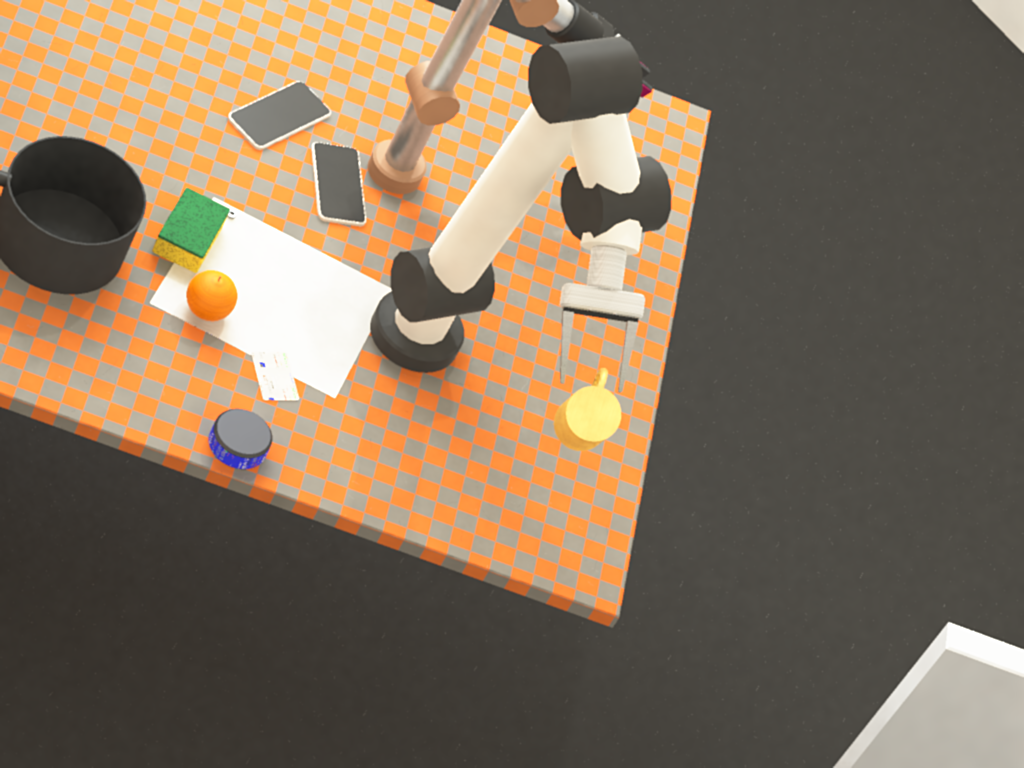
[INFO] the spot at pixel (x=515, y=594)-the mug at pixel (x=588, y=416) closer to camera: the mug at pixel (x=588, y=416)
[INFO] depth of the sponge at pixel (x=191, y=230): 4.7 m
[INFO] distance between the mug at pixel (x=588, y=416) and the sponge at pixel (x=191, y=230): 0.7 m
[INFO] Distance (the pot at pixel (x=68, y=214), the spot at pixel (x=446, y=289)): 0.6 m
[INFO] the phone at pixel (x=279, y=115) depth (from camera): 5.0 m
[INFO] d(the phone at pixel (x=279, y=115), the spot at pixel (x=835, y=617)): 1.6 m
